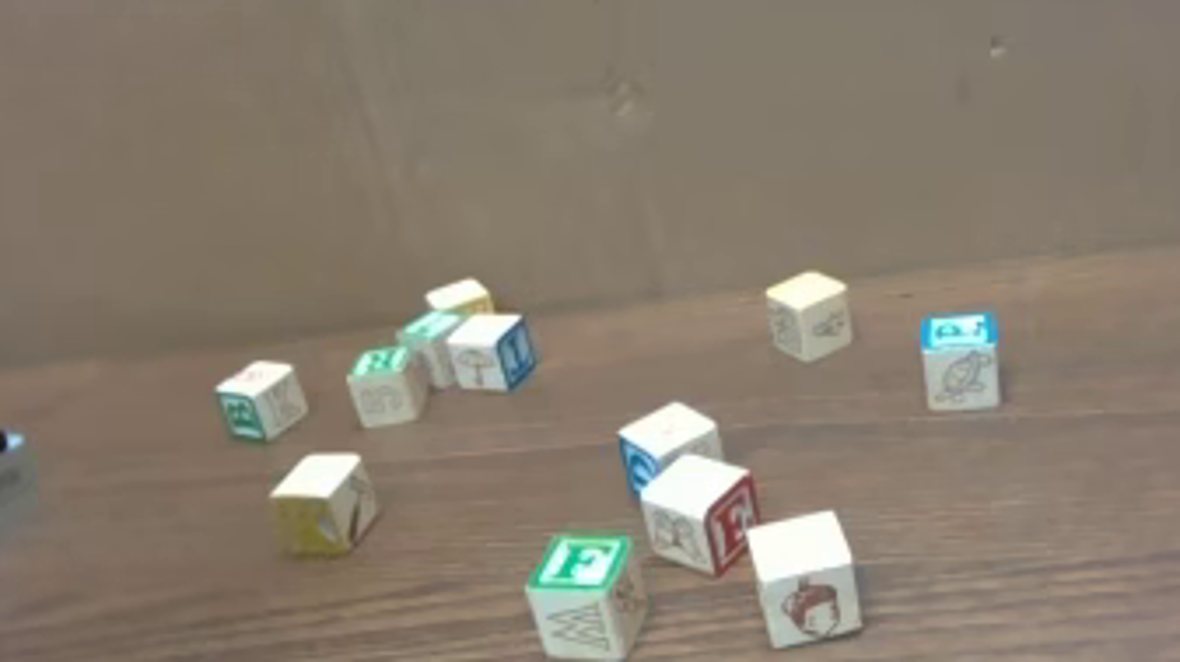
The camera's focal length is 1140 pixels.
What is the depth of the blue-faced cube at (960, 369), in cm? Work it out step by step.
Physical size: about 3.8 cm
Edge pixels: (958, 317), (963, 408)
Apparent size = sqrt((963 - 958)^2 + (408 - 317)^2) = 91 px
Distance = focal length * physical size / apparent size = 1140 * 3.8 / 91 = 47.6 cm
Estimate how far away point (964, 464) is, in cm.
44.7
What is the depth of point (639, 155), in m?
0.625
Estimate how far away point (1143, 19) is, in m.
0.542
